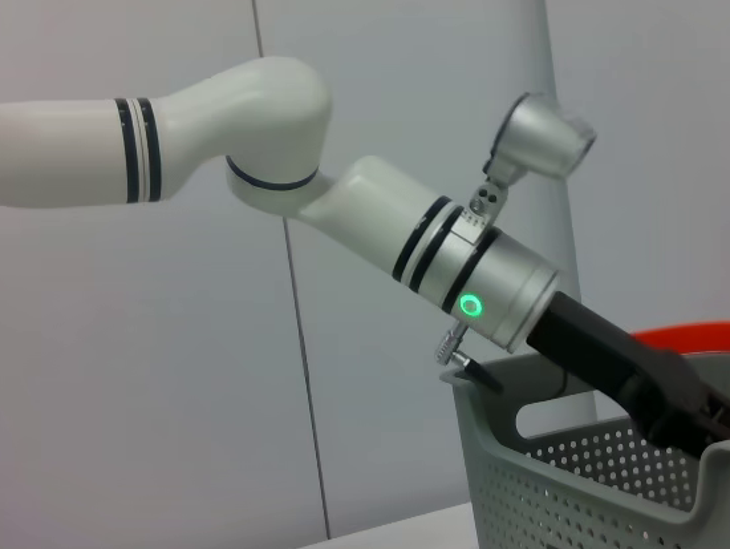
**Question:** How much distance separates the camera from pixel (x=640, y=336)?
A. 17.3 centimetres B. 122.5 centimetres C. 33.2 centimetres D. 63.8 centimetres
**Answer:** D. 63.8 centimetres

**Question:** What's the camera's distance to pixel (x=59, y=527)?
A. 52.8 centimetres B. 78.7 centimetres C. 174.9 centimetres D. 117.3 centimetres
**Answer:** B. 78.7 centimetres

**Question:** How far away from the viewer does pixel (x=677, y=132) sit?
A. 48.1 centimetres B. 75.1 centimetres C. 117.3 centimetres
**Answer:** B. 75.1 centimetres

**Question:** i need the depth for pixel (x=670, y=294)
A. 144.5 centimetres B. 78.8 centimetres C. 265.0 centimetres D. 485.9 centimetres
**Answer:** B. 78.8 centimetres

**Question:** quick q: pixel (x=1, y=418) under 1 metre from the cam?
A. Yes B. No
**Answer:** A. Yes

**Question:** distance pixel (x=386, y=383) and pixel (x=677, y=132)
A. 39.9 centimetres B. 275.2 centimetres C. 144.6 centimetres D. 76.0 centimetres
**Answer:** A. 39.9 centimetres

